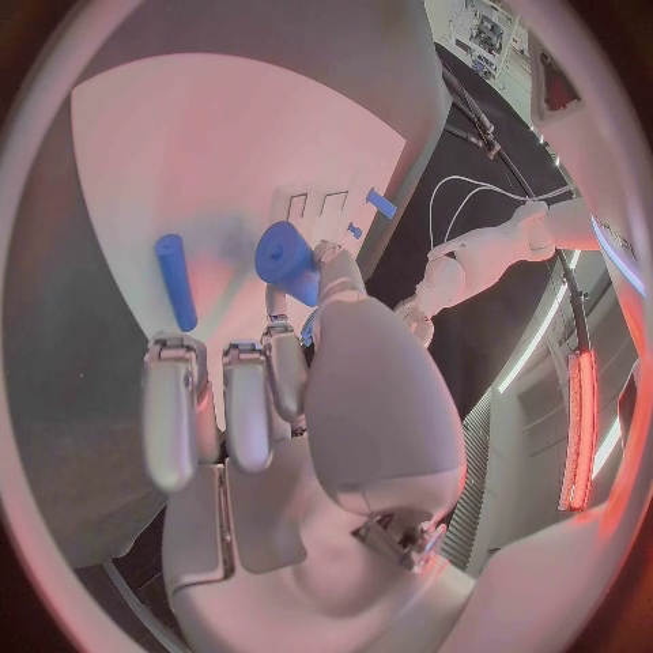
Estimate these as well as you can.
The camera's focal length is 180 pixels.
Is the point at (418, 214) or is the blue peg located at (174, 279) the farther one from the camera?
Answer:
the point at (418, 214)
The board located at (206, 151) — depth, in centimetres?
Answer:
6.2 centimetres
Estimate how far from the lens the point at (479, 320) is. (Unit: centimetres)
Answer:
75.5 centimetres
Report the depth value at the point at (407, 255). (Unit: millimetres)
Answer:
677 millimetres
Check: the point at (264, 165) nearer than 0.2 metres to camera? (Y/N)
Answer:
Y
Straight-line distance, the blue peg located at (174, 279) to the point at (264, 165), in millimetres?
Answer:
75 millimetres
